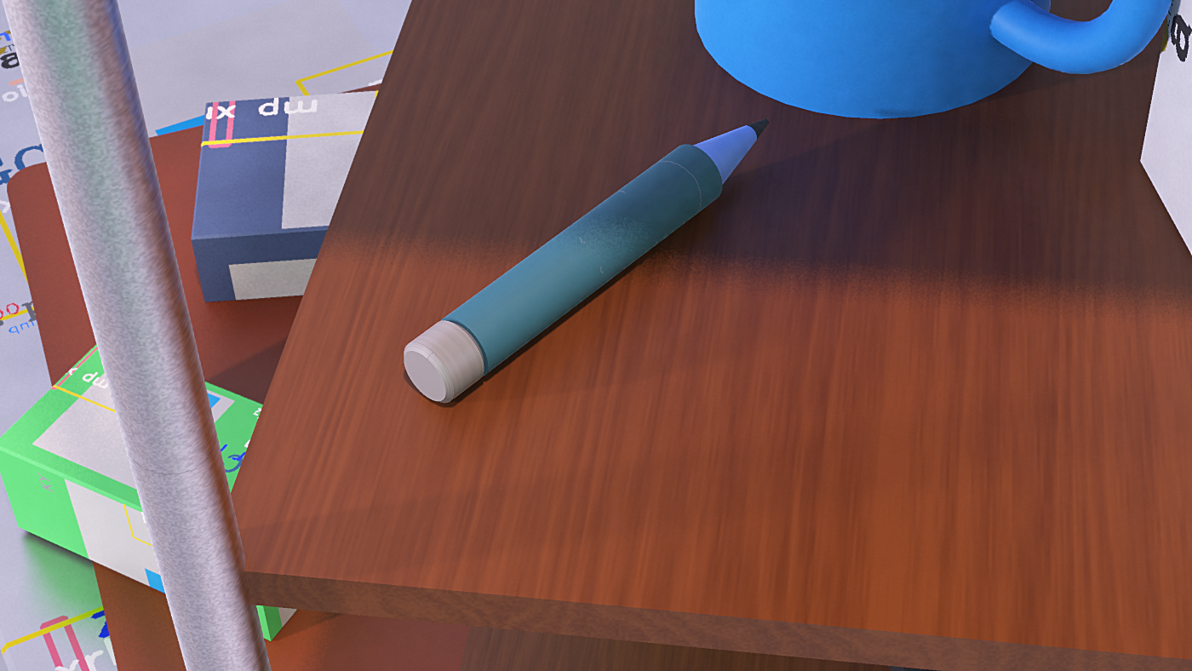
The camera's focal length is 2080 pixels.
1. Need depth of the marker @ (572, 265) from the camera. Use cm. Format: JSON
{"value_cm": 37.2}
2. Judging from the image, how far is the point at (1002, 524) from the marker @ (572, 265)? Use cm. Format: JSON
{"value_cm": 8.9}
3. Of the two, the point at (512, 625) and the point at (34, 491), which one is farther back? Format: JSON
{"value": "point at (34, 491)"}
4. Say whether the point at (924, 501) sits closer to the lens than the point at (868, 60) does. Format: JSON
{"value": true}
5. How far apart, point to point, are the point at (34, 491) and the point at (1155, 306)? Use cm. Format: JSON
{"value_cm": 35.4}
6. The point at (868, 60) is how far from the point at (924, 501)? Use cm. Format: JSON
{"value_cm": 10.4}
7. At what distance from the camera does the point at (560, 251) appear? Use cm. Format: JSON
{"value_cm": 37.3}
